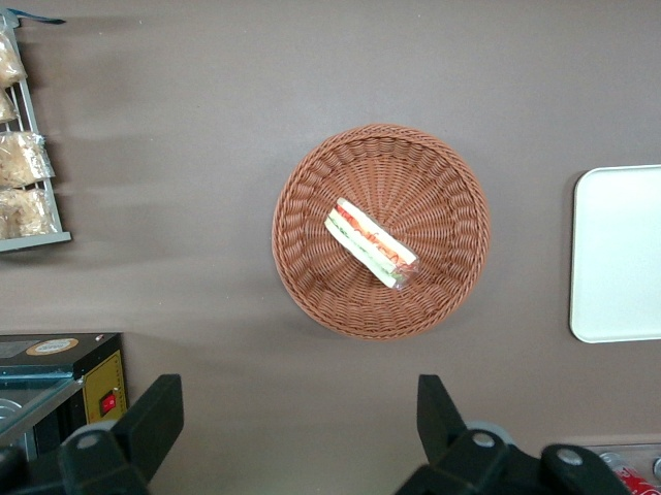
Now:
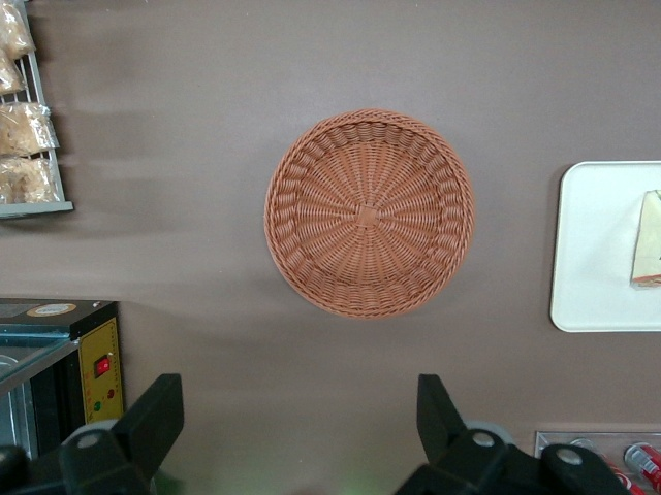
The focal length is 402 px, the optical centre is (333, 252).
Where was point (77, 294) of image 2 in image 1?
[79, 327]
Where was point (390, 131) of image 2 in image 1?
[399, 146]
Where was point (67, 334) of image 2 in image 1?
[70, 373]
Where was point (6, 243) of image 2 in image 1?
[2, 278]
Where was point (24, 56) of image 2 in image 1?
[15, 84]
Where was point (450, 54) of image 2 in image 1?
[456, 63]
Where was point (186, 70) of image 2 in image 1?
[184, 91]
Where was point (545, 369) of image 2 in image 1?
[568, 382]
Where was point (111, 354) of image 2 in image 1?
[116, 389]
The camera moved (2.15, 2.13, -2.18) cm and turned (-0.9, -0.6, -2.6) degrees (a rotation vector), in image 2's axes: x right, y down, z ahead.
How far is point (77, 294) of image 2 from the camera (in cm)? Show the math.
Same point in image 1: (79, 327)
Lens distortion: small
Without the rotation = (79, 327) rotated by (0.9, 0.6, 2.6) degrees = (83, 309)
Parallax in y = 309 − 294 = 15 px
Pixels from centre = 309 − 252 = 57 px
Depth = (focal length × move down − pixels from centre × move ahead) / parallax = (402 × 2.13 − 57 × (-2.18)) / 15 = (856.26 − (-124.26)) / 15 = 980.52 / 15 = 65.4 cm
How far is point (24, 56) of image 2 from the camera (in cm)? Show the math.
Same point in image 1: (15, 84)
Lens distortion: small
Without the rotation = (15, 84) rotated by (0.9, 0.6, 2.6) degrees = (28, 64)
Parallax in y = 64 − 56 = 8 px, too small to triangulate
Estimated depth ≈ 57.6 cm
